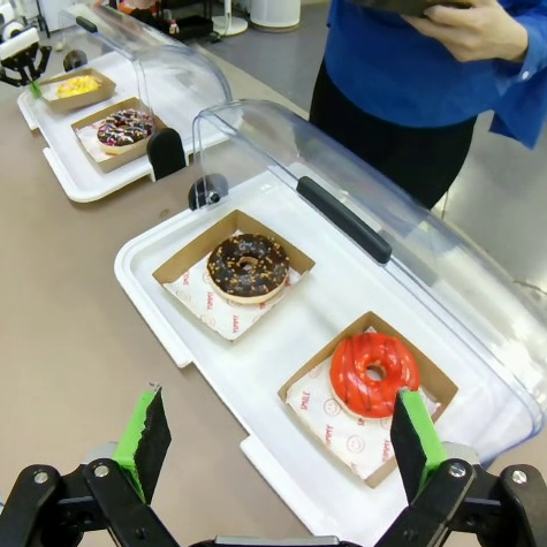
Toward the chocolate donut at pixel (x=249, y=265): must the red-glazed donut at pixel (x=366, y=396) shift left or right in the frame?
left

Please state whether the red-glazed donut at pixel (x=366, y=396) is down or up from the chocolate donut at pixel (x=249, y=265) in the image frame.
down

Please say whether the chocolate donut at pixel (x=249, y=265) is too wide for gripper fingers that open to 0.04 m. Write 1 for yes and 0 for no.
1

